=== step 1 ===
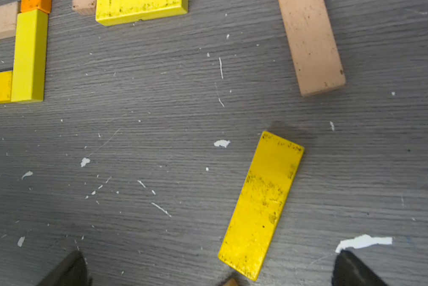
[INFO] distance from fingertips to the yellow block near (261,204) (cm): 10.8
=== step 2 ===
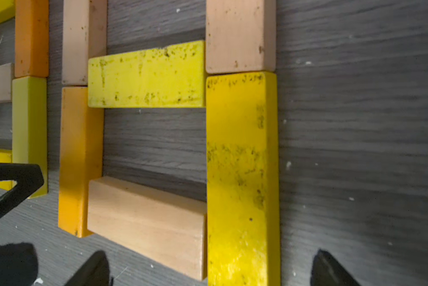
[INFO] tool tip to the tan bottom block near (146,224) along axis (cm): 4.7
